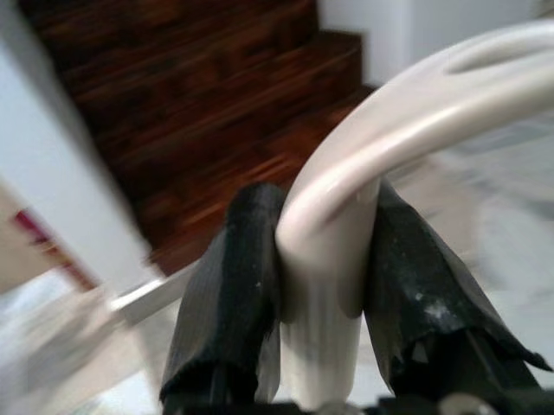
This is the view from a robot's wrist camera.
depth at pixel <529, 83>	6.4 centimetres
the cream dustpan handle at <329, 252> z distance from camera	6.4 centimetres
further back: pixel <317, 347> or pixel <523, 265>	pixel <523, 265>
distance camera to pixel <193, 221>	89.3 centimetres
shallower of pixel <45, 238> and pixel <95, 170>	pixel <95, 170>
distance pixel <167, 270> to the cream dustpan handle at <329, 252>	87.3 centimetres
